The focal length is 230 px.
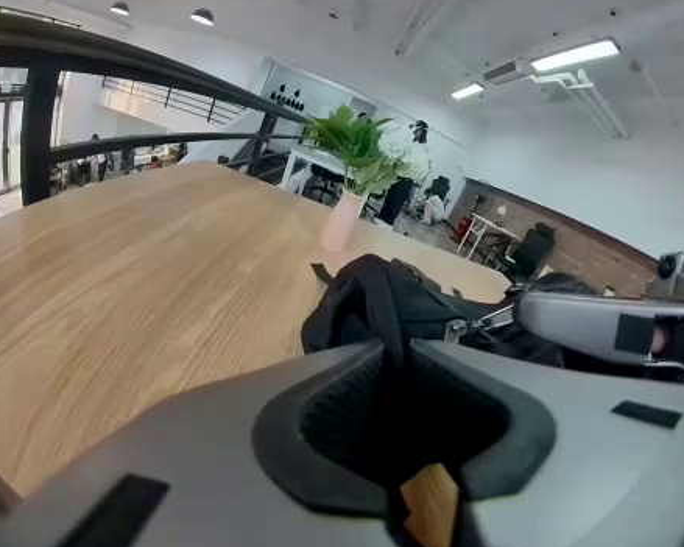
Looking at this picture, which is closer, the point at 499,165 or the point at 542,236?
the point at 542,236

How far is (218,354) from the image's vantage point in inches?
8.97

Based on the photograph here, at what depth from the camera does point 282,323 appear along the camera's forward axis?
0.958 ft

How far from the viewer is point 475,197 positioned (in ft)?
14.380

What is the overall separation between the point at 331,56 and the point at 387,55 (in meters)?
1.332

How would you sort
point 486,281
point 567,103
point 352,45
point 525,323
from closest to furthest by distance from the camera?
point 525,323
point 486,281
point 567,103
point 352,45

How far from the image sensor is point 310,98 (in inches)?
188.31

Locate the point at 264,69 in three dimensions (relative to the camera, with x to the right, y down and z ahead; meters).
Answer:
(-2.121, -4.687, 4.327)

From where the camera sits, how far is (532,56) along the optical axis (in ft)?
4.763

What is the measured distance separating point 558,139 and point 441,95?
9.867ft

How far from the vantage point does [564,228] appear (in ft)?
7.642

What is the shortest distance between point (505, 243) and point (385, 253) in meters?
3.648

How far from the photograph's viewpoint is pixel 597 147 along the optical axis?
5.611 ft

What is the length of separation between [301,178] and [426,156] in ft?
9.748

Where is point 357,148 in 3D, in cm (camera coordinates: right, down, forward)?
(2.1, -21.4, 36.9)

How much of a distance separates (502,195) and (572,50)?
2950 millimetres

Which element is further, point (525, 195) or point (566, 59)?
point (525, 195)

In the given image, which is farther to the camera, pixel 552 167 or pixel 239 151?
pixel 239 151

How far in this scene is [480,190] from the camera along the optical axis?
167.95 inches

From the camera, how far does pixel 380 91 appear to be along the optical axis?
172.94 inches

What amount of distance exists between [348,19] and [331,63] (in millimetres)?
1109

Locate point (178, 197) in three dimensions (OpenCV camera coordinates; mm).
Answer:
(-340, -139, 432)

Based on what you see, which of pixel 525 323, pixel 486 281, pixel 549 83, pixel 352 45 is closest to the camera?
pixel 525 323
